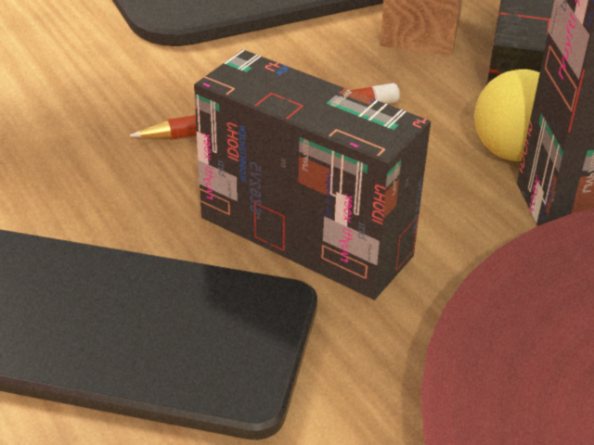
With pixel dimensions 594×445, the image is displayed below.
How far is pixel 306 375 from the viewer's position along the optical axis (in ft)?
1.157

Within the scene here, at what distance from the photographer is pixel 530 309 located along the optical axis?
0.359m

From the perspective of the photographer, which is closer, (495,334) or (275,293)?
(495,334)

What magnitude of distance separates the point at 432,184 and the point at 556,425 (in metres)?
0.135

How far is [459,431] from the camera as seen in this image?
0.311m

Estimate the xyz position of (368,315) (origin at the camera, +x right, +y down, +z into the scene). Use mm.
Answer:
(27, 35, 375)

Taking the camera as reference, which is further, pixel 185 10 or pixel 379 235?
pixel 185 10

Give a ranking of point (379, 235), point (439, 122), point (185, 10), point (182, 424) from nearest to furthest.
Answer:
point (182, 424), point (379, 235), point (439, 122), point (185, 10)

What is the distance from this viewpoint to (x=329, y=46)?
51.9cm

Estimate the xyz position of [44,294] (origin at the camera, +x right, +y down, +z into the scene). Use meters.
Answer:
(-0.092, 0.026, 0.369)

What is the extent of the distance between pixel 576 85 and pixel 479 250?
3.06 inches

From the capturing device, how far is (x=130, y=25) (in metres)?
0.524

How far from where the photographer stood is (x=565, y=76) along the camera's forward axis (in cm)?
37.3

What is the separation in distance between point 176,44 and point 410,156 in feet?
0.661

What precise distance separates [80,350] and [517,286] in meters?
0.156

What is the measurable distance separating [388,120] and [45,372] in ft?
0.480

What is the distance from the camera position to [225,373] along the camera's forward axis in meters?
0.342

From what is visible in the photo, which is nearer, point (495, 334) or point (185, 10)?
point (495, 334)

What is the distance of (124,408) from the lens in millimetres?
334

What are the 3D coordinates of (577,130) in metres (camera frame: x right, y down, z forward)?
(0.104, -0.034, 0.375)

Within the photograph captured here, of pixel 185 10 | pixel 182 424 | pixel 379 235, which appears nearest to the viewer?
pixel 182 424

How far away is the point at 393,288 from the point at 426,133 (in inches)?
2.53

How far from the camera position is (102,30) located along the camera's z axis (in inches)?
20.78
